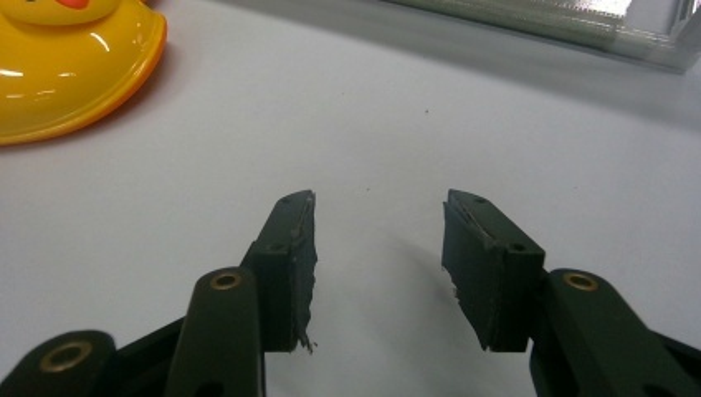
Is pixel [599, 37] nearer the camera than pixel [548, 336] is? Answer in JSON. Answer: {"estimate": false}
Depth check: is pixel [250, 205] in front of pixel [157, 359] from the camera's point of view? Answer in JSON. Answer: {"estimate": false}
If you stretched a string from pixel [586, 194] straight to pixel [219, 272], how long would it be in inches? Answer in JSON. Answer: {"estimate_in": 5.1}
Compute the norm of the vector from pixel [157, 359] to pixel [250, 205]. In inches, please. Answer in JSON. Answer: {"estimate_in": 3.3}
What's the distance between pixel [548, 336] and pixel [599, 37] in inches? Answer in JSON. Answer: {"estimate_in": 6.7}
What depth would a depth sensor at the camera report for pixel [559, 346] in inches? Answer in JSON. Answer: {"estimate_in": 2.4}
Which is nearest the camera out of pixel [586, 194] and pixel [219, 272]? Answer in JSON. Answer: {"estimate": "pixel [219, 272]"}
